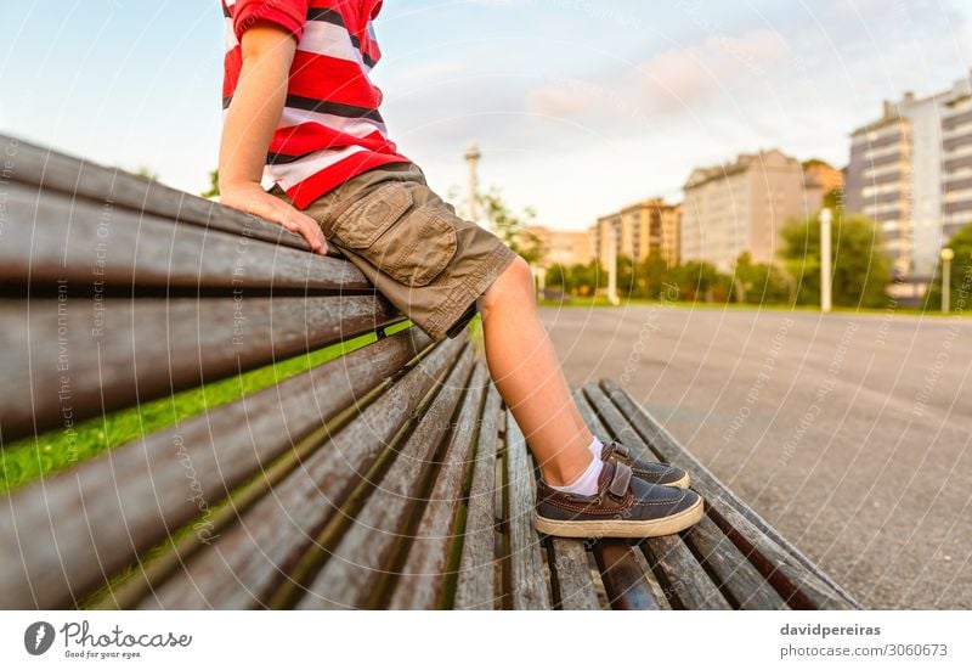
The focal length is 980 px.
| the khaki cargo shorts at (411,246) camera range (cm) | 119.0 |
